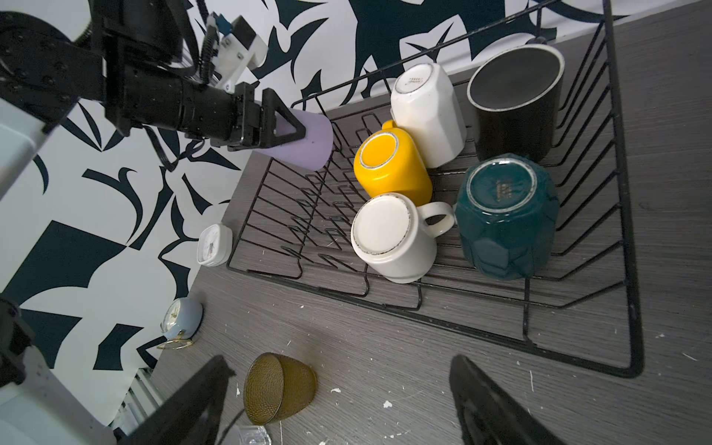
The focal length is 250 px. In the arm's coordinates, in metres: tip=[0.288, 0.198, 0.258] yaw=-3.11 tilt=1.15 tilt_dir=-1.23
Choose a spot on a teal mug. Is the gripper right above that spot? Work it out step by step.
Teal mug: pixel (508, 201)
Going straight down, the gripper lands at: (468, 387)
Gap right in the picture ~ 0.084 m
Gap up in the picture ~ 0.106 m
Picture right, in the arm's axes = (cos(yaw), sin(yaw)) = (cos(-3.11), sin(-3.11)) = (-1.000, -0.032)
Picture up, in the arm's axes = (-sin(yaw), cos(yaw)) = (0.032, -1.000)
Move = gap right * picture right + gap up * picture up = 0.084 * (-1.000, -0.032) + 0.106 * (0.032, -1.000) = (-0.081, -0.109) m
Target = tip + move = (0.288, 0.198) + (-0.081, -0.109) = (0.207, 0.089) m
Distance to move = sqrt((-0.081)**2 + (-0.109)**2) = 0.136 m
Lined up (within 0.02 m)? 0.136 >= 0.02, so no
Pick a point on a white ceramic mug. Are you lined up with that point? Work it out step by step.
White ceramic mug: pixel (426, 112)
Going straight down, the gripper lands at: (468, 387)
Gap right in the picture ~ 0.049 m (measured in the arm's xy plane; from this camera angle, the point appears left of the landing spot)
Gap up in the picture ~ 0.258 m
Picture right, in the arm's axes = (cos(yaw), sin(yaw)) = (cos(-3.11), sin(-3.11)) = (-1.000, -0.032)
Picture up, in the arm's axes = (-sin(yaw), cos(yaw)) = (0.032, -1.000)
Move = gap right * picture right + gap up * picture up = 0.049 * (-1.000, -0.032) + 0.258 * (0.032, -1.000) = (-0.041, -0.260) m
Target = tip + move = (0.288, 0.198) + (-0.041, -0.260) = (0.247, -0.062) m
Distance to move = sqrt((-0.041)**2 + (-0.260)**2) = 0.263 m
Lined up (within 0.02 m)? 0.263 >= 0.02, so no
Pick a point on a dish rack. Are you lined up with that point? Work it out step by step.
Dish rack: pixel (293, 249)
Going straight down, the gripper lands at: (468, 387)
Gap right in the picture ~ -0.266 m
Gap up in the picture ~ 0.232 m
Picture right, in the arm's axes = (cos(yaw), sin(yaw)) = (cos(-3.11), sin(-3.11)) = (-1.000, -0.032)
Picture up, in the arm's axes = (-sin(yaw), cos(yaw)) = (0.032, -1.000)
Move = gap right * picture right + gap up * picture up = -0.266 * (-1.000, -0.032) + 0.232 * (0.032, -1.000) = (0.273, -0.223) m
Target = tip + move = (0.288, 0.198) + (0.273, -0.223) = (0.561, -0.025) m
Distance to move = sqrt(0.273**2 + (-0.223)**2) = 0.353 m
Lined up (within 0.02 m)? 0.353 >= 0.02, so no
